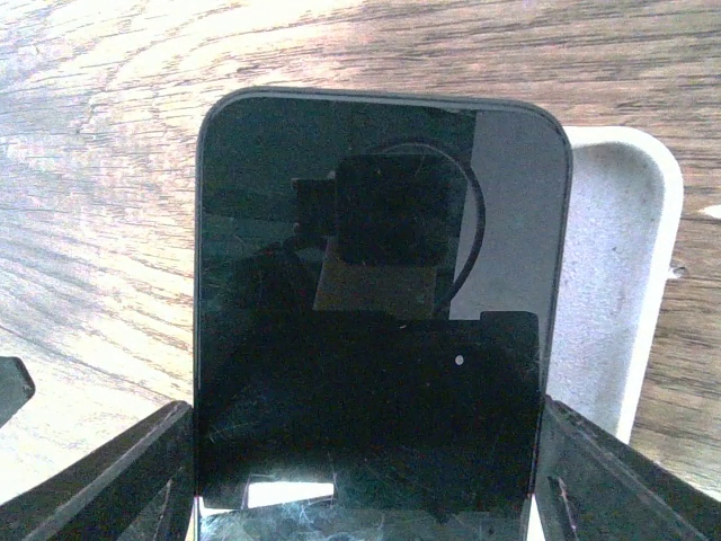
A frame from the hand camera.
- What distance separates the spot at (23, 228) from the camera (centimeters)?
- About 19.5 cm.
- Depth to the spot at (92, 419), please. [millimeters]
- About 193 mm.
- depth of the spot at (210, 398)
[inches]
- About 3.5 in.
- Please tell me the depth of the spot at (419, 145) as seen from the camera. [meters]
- About 0.083 m.
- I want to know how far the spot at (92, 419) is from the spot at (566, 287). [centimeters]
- About 19.9 cm.
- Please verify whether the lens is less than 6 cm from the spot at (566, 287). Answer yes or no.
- No.
